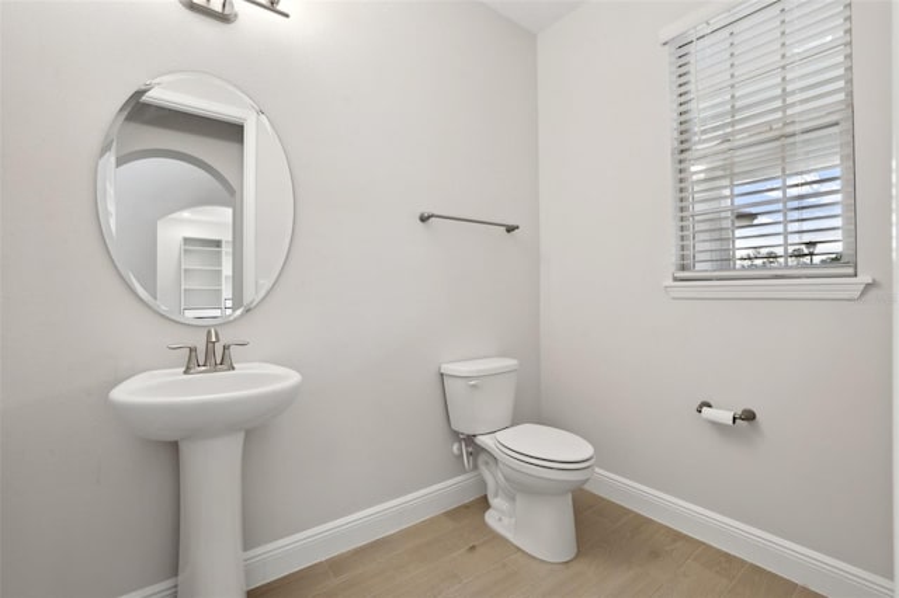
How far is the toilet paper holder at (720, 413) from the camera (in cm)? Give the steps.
Endpoints: (695, 408), (756, 419)
Real span: about 23.1 cm
Span in the image = sqrt((756 - 695)^2 + (419 - 408)^2) = 62 px
Focal length: about 420 px
Distance from the camera = focal length * real span / span in the image = 420 * 23.1 / 62 = 156.5 cm
